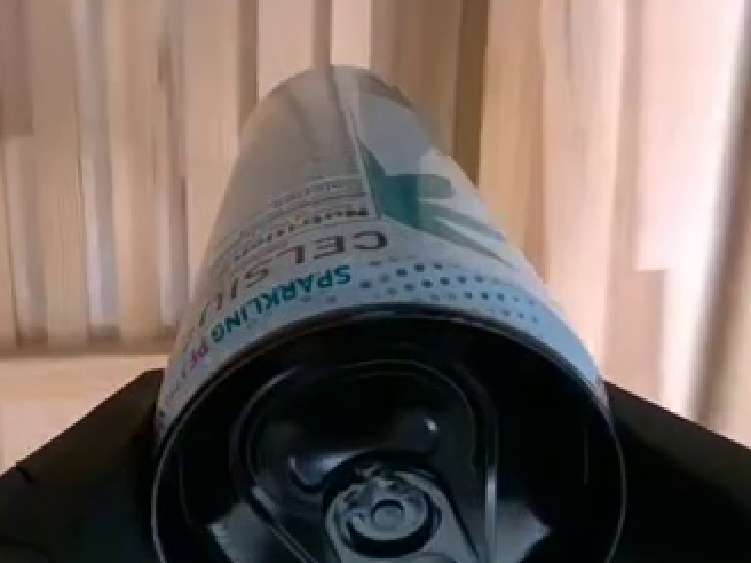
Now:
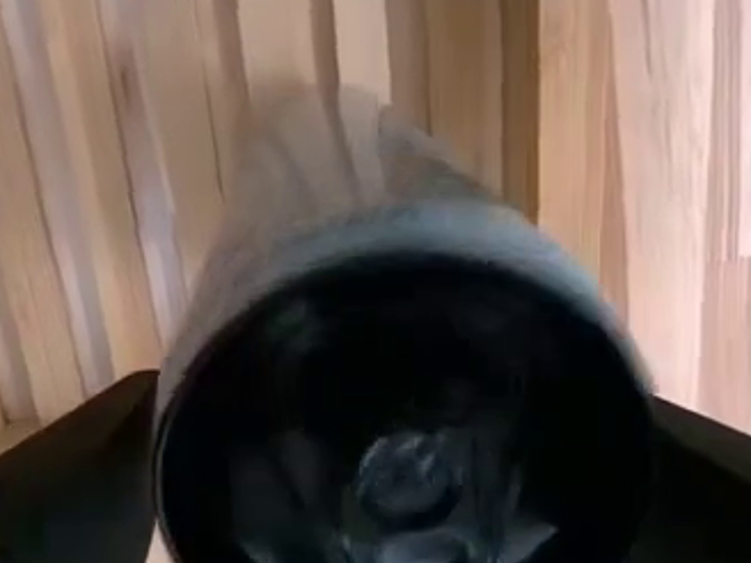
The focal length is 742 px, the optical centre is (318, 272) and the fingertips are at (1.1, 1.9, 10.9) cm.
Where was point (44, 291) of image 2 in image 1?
[70, 228]
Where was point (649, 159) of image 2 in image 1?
[567, 177]
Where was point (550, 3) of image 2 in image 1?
[496, 42]
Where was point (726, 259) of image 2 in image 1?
[626, 270]
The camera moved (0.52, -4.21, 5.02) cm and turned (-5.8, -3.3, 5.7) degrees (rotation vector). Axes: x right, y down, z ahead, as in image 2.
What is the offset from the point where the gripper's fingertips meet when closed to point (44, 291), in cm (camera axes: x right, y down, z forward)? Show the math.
In image 1: (70, 228)
Lens distortion: small
With the camera's turn undone = (70, 228) rotated by (5.8, 3.3, -5.7) degrees = (108, 176)
Parallax in y = 176 − 291 = -115 px
Pixels from centre = 176 − 272 = -96 px
Depth = (focal length × move down − pixels from centre × move ahead) / parallax = (742 × (-4.21) − (-96) × 5.02) / (-115) = (-3123.82 − (-481.92)) / (-115) = -2641.9 / (-115) = 23.0 cm
Right of the camera = (x − centre x) × depth / focal length = (44 − 318) × 23.0 / 742 = -8.5 cm
Down from the camera = (y − centre y) × depth / focal length = (291 − 272) × 23.0 / 742 = 0.6 cm
Offset = (right, down, depth) − fingertips = (-8.5, 0.6, 23.0) − (1.1, 1.9, 10.9) = (-9.6, -1.3, 12.1) cm
Would the fingertips close on that exact spot? no
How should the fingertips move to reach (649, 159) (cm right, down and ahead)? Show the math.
In image 1: (567, 177)
Lens distortion: small
With the camera's turn undone = (567, 177) rotated by (5.8, 3.3, -5.7) degrees = (606, 69)
Parallax in y = 69 − 159 = -90 px
Pixels from centre = 69 − 272 = -203 px
Depth = (focal length × move down − pixels from centre × move ahead) / parallax = (742 × (-4.21) − (-203) × 5.02) / (-90) = (-3123.82 − (-1019.06)) / (-90) = -2104.76 / (-90) = 23.4 cm
Right of the camera = (x − centre x) × depth / focal length = (649 − 318) × 23.4 / 742 = 10.4 cm
Down from the camera = (y − centre y) × depth / focal length = (159 − 272) × 23.4 / 742 = -3.6 cm
Offset = (right, down, depth) − fingertips = (10.4, -3.6, 23.4) − (1.1, 1.9, 10.9) = (9.3, -5.5, 12.5) cm
Would the fingertips close on that exact spot? no
